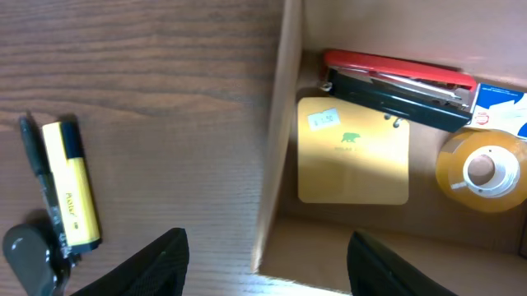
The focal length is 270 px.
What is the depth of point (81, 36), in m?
0.233
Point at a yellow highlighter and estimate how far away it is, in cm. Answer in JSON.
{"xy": [64, 151], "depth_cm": 22.4}
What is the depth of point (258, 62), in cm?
21.5
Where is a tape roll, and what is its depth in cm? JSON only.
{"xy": [491, 193], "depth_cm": 18.1}
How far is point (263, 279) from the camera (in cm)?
22.4
